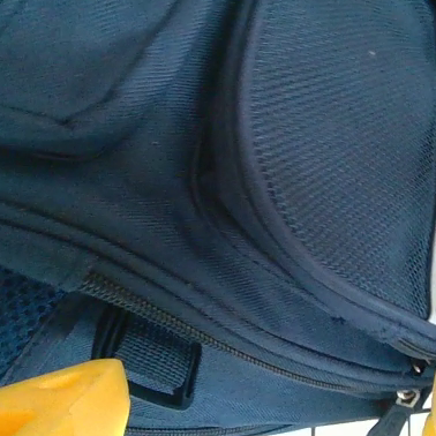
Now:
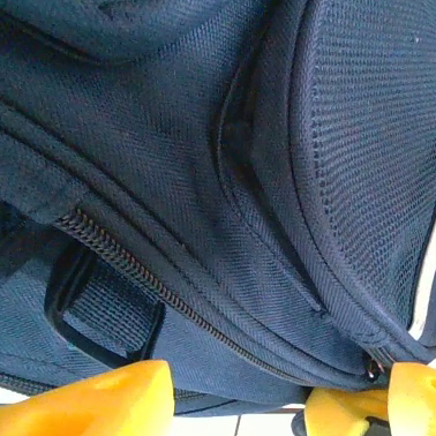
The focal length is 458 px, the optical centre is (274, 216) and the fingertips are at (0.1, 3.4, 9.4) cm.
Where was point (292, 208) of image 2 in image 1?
[263, 234]
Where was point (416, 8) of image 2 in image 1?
[371, 24]
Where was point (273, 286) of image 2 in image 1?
[284, 304]
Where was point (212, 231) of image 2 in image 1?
[213, 267]
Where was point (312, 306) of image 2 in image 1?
[331, 315]
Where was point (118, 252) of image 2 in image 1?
[135, 301]
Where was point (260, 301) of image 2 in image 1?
[276, 320]
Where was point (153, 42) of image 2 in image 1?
[115, 133]
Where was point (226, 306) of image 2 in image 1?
[243, 329]
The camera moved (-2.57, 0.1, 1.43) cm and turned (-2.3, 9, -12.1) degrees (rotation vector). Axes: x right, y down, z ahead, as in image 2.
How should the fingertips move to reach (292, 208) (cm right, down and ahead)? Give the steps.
Match in image 1: (263, 234)
Lens distortion: small
Corrected for the turn = (263, 234) rotated by (2.3, -9, 12.1) degrees = (189, 205)
Disparity in x = 189 - 292 = -103 px
Pixels from centre = 189 - 274 = -85 px
Depth = (focal length × move right - pixels from centre × move ahead) / disparity = (458 × (-2.57) - (-85) × 1.43) / (-103) = (-1177.06 - (-121.55)) / (-103) = -1055.51 / (-103) = 10.2 cm
Right of the camera = (x - centre x) × depth / focal length = (292 - 274) × 10.2 / 458 = 0.4 cm
Down from the camera = (y - centre y) × depth / focal length = (208 - 216) × 10.2 / 458 = -0.2 cm
Offset = (right, down, depth) - fingertips = (0.4, -0.2, 10.2) - (0.1, 3.4, 9.4) = (0.3, -3.6, 0.8) cm
Is that point where the fingertips would close? no
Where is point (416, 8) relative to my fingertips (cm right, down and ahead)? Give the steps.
Match in image 1: (371, 24)
Lens distortion: small
Corrected for the turn = (371, 24) rotated by (2.3, -9, 12.1) degrees = (338, 25)
Disparity in x = 338 - 416 = -78 px
Pixels from centre = 338 - 274 = 64 px
Depth = (focal length × move right - pixels from centre × move ahead) / disparity = (458 × (-2.57) - 64 × 1.43) / (-78) = (-1177.06 - 91.52) / (-78) = -1268.58 / (-78) = 16.3 cm
Right of the camera = (x - centre x) × depth / focal length = (416 - 274) × 16.3 / 458 = 5.1 cm
Down from the camera = (y - centre y) × depth / focal length = (8 - 216) × 16.3 / 458 = -7.4 cm
Offset = (right, down, depth) - fingertips = (5.1, -7.4, 16.3) - (0.1, 3.4, 9.4) = (5.0, -10.8, 6.9) cm
Is that point where the fingertips would close? no
